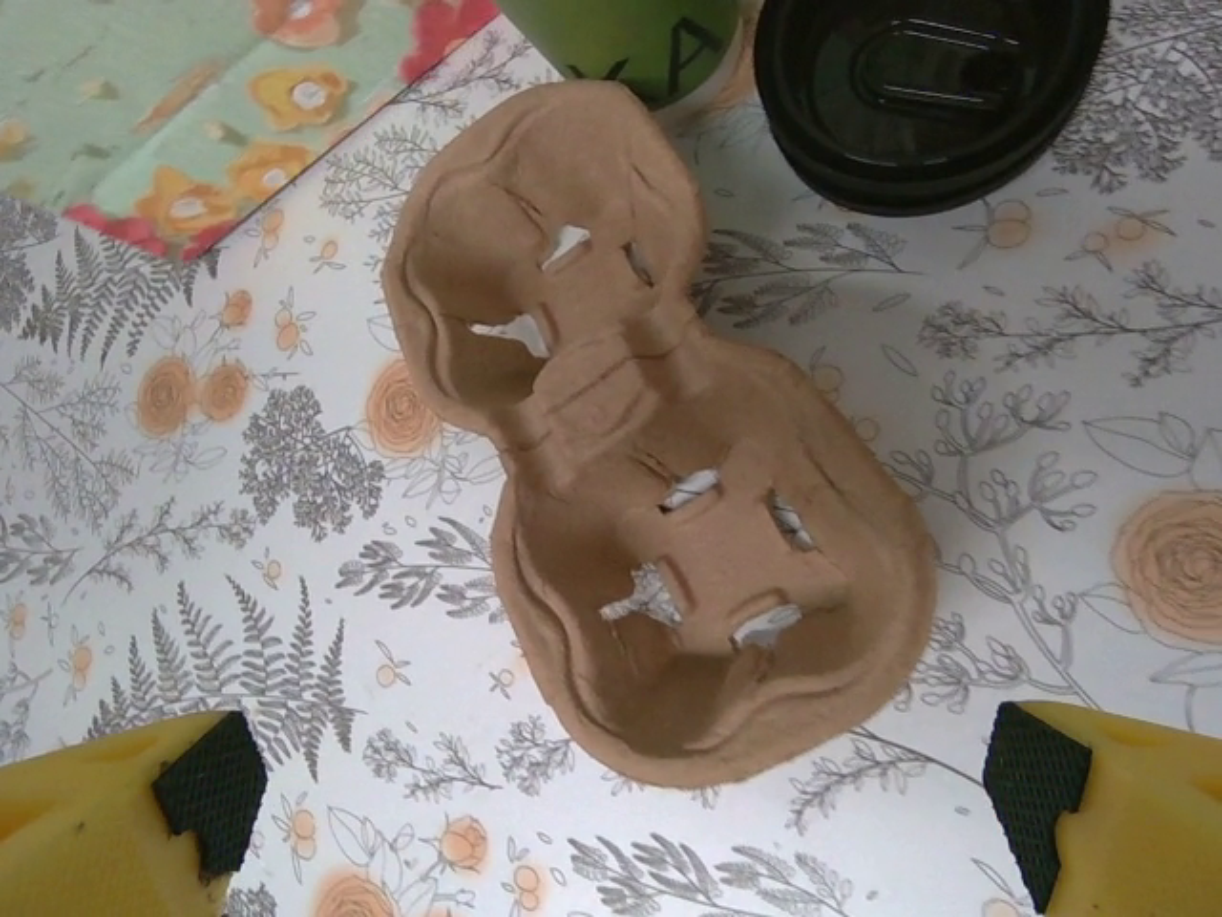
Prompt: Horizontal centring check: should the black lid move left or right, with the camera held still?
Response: Left

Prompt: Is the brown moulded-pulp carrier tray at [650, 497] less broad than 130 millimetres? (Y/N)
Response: Y

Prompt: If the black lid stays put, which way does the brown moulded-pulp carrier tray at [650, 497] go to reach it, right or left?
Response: Right

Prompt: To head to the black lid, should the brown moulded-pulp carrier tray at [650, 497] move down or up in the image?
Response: Up

